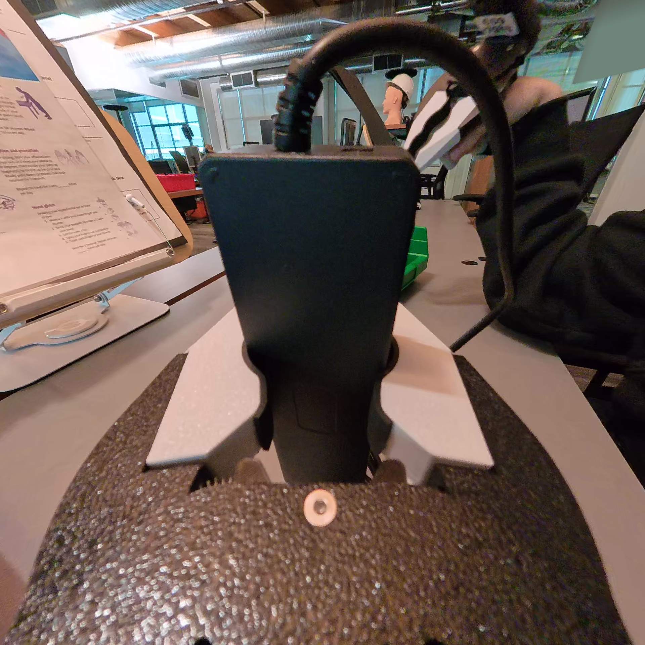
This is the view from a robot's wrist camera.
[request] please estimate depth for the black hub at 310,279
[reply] 0.069 m
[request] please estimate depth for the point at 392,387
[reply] 0.080 m
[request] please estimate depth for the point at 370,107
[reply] 1.078 m
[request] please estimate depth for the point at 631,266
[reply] 0.270 m
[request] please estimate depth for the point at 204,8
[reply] 4.019 m
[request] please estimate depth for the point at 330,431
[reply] 0.103 m
